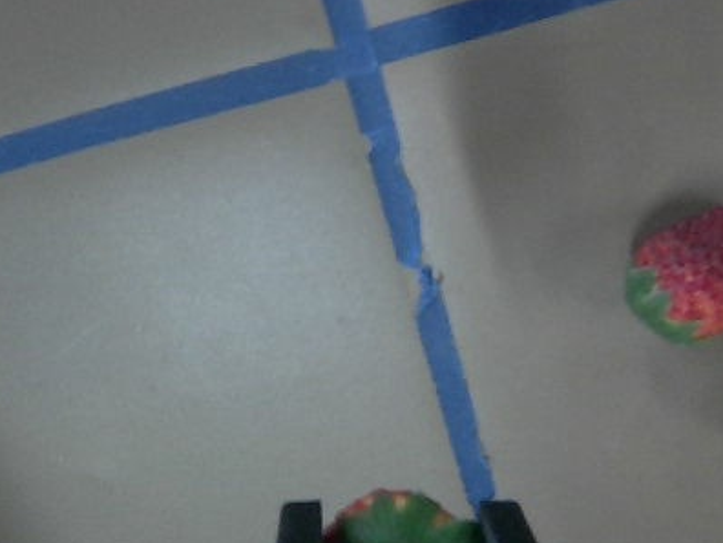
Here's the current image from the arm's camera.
Can you estimate how far point column 448, row 333 is from point column 136, row 79 (meters)? Leave out the unit.
0.11
From this vantage point, how far off is point column 448, row 333 (meters)? Leave out the unit.
0.25
Quick one: depth of point column 271, row 211 (meters)? Leave out the unit.
0.24
Report the depth value at point column 136, row 79. Report lengths in meters. Leave out the unit.
0.22
What's the depth to point column 305, row 468 (meters)? Leave out the unit.
0.27
Find the depth of point column 150, row 368. Report lengths in meters. Leave out the unit.
0.26
Find out if point column 669, row 79 is farther than 0.092 m from the camera
Yes or no?
yes
In this picture, how far from the camera is point column 209, row 174 (meters)? Leave out the unit.
0.23
